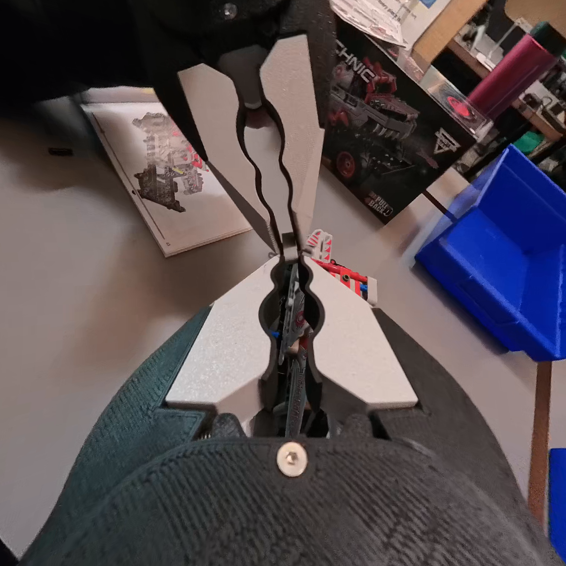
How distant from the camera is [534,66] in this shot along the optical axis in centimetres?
34.4

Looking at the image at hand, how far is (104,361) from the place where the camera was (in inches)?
7.34

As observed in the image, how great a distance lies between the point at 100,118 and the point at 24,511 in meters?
0.317

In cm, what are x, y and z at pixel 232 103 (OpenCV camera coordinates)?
(-2.5, -9.0, 12.8)

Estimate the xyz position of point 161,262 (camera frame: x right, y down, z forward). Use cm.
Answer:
(-10.7, -1.9, 23.1)

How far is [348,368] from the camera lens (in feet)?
0.235

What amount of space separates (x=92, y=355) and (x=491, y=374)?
0.424 meters

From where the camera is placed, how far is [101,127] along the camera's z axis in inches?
10.32

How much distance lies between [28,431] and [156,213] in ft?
0.594

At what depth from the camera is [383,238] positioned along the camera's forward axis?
1.165 ft

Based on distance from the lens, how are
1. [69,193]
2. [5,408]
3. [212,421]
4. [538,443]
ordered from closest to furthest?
[212,421] → [5,408] → [69,193] → [538,443]

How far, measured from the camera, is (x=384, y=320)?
0.088 m

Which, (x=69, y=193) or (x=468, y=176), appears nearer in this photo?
(x=69, y=193)

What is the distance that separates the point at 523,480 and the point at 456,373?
0.118m

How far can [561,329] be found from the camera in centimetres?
31.6

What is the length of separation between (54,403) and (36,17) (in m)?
0.249

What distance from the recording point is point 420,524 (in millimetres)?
41

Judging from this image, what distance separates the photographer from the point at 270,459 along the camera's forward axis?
0.165 feet

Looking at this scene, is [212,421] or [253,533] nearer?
[253,533]

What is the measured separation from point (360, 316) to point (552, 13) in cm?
175.5

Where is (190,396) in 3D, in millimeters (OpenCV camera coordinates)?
(-23, 29, 66)

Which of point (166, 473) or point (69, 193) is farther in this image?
point (69, 193)

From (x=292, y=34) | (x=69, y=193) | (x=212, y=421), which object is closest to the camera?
(x=212, y=421)
